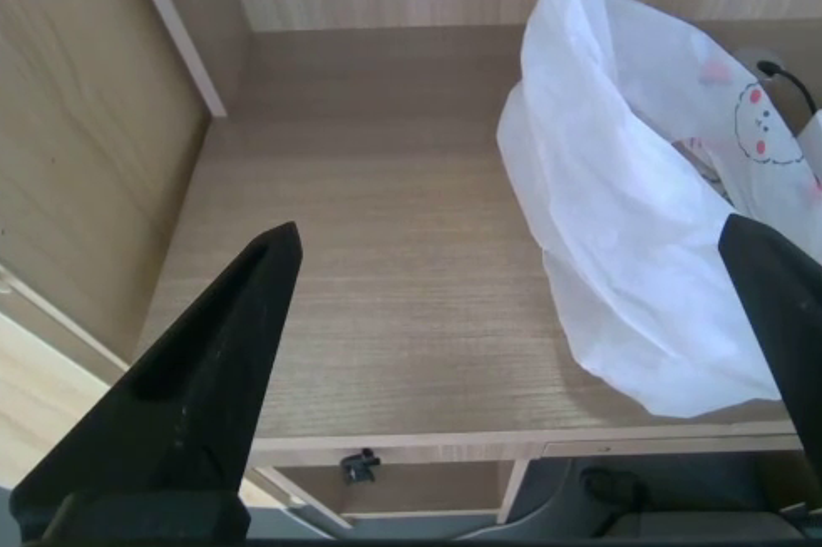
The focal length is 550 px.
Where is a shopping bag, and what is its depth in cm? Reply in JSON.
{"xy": [633, 201], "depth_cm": 36.3}
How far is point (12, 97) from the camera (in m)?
0.341
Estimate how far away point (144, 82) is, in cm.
46.4
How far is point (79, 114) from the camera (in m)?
0.396
